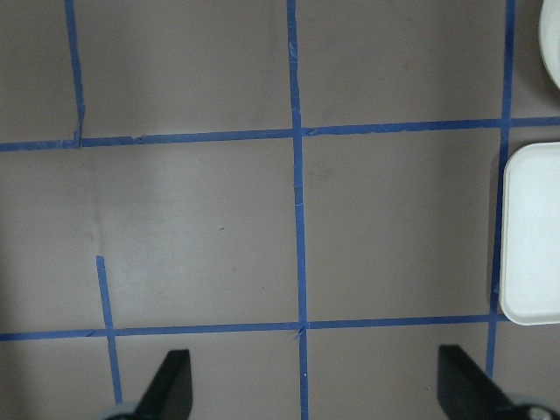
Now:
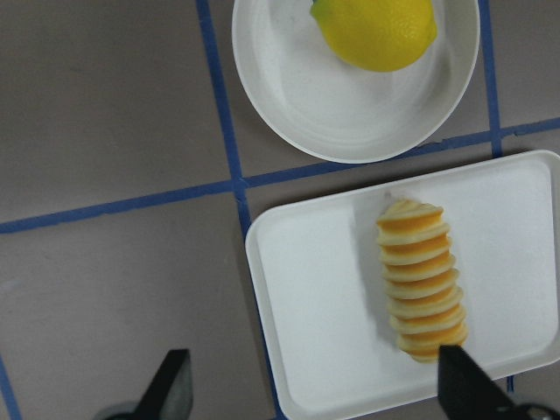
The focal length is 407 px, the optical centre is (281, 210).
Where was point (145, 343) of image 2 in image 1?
[407, 235]
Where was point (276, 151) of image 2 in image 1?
[539, 101]
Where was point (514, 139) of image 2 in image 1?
out of view
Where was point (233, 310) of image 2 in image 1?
[478, 220]
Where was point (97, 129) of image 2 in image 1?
[415, 66]
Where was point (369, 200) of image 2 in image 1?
out of view
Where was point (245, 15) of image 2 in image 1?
out of view
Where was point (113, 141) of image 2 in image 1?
[424, 76]
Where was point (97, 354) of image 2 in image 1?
[371, 237]
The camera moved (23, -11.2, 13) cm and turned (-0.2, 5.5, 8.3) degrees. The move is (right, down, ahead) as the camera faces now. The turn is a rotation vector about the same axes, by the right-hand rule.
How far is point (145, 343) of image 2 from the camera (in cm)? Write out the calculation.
In image 1: (407, 235)
Lens distortion: small
With the camera's turn undone = (407, 235) rotated by (0.2, -5.5, -8.3) degrees = (368, 218)
Disparity in x = 368 − 145 = 223 px
Pixels from centre = 368 − 281 = 87 px
Depth = (focal length × move right − pixels from centre × move ahead) ÷ disparity = (407 × 23 − 87 × 13) ÷ 223 = (9361 − 1131) ÷ 223 = 8230 ÷ 223 = 36.9 cm
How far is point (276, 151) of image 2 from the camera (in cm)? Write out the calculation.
In image 1: (539, 101)
Lens distortion: small
With the camera's turn undone = (539, 101) rotated by (0.2, -5.5, -8.3) degrees = (470, 74)
Disparity in x = 470 − 276 = 194 px
Pixels from centre = 470 − 281 = 189 px
Depth = (focal length × move right − pixels from centre × move ahead) ÷ disparity = (407 × 23 − 189 × 13) ÷ 194 = (9361 − 2457) ÷ 194 = 6904 ÷ 194 = 35.6 cm
